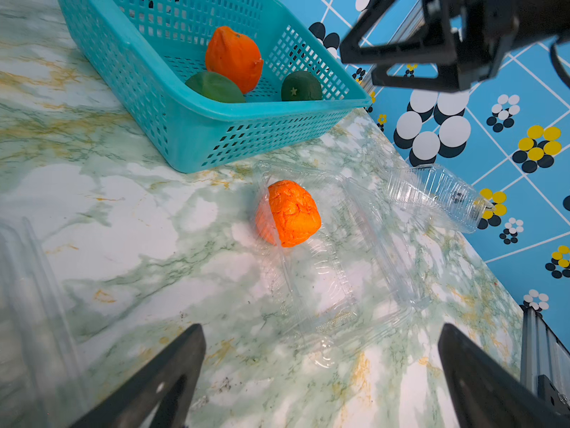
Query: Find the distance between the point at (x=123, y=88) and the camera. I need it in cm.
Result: Around 23.7 centimeters.
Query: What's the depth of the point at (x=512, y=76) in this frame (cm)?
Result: Looks like 48.8 centimeters.
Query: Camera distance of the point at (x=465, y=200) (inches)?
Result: I'd say 23.1 inches.
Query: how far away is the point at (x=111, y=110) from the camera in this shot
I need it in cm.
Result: It's about 25.7 centimeters away.
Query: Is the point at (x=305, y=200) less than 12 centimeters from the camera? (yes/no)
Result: No.
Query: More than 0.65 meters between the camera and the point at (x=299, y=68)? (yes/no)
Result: No.
